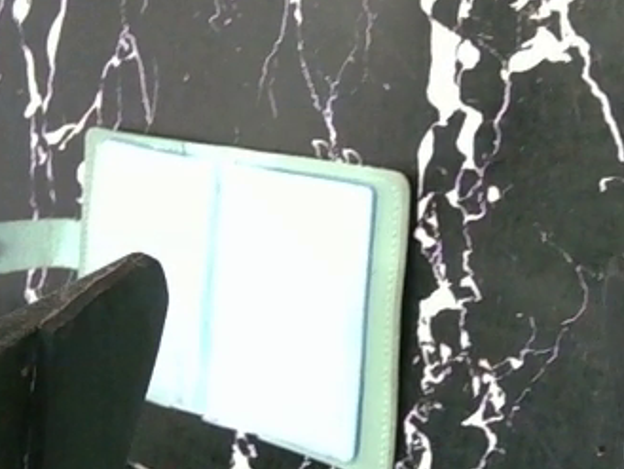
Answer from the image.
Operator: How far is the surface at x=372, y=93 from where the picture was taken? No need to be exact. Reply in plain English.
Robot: The distance from the camera to the surface at x=372, y=93 is 0.27m.
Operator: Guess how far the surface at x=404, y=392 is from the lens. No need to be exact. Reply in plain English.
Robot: The camera sees the surface at x=404, y=392 at a depth of 0.27m.
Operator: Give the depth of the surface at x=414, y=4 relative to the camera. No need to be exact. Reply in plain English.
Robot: The camera is separated from the surface at x=414, y=4 by 0.26m.
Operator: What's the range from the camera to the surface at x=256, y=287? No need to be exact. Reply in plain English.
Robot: Seen from the camera, the surface at x=256, y=287 lies at a depth of 0.30m.
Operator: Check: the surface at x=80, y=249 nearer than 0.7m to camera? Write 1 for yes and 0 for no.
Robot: 1
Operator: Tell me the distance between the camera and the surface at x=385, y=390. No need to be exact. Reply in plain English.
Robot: Seen from the camera, the surface at x=385, y=390 lies at a depth of 0.27m.
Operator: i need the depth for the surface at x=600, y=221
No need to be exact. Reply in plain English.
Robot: The depth of the surface at x=600, y=221 is 0.23m.
